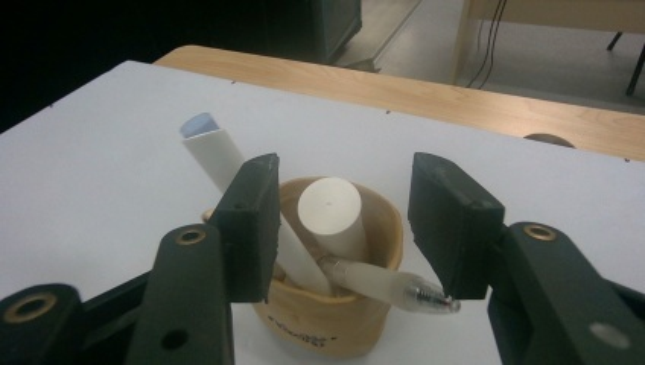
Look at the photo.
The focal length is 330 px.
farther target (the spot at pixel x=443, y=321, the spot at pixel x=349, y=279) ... the spot at pixel x=443, y=321
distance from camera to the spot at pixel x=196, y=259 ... 6.6 centimeters
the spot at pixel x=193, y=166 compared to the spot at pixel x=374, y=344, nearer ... the spot at pixel x=374, y=344
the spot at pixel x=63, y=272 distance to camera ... 24.3 centimeters
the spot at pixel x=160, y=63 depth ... 51.6 centimeters
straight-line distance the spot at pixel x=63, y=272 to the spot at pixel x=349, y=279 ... 23.0 centimeters
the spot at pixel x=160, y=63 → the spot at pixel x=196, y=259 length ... 54.4 centimeters
